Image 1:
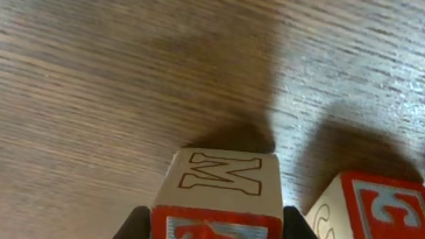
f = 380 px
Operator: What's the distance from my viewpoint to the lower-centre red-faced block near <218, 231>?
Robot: 82 millimetres
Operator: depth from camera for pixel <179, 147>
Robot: 113 millimetres
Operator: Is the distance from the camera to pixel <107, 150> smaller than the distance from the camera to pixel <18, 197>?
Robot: Yes
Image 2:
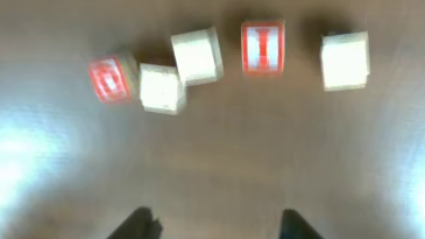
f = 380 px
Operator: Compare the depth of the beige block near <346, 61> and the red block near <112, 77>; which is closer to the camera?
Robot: The beige block
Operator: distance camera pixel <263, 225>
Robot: 374 millimetres
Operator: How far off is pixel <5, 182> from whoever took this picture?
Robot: 430 millimetres
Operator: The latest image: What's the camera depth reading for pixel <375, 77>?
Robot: 309 millimetres
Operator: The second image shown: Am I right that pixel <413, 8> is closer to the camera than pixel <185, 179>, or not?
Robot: Yes
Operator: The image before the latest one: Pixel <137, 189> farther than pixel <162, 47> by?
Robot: 42 millimetres
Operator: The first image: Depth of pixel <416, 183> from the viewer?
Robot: 117 millimetres
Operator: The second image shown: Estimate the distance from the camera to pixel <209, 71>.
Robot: 307 millimetres
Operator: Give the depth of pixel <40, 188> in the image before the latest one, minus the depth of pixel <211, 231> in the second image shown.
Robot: -256 millimetres
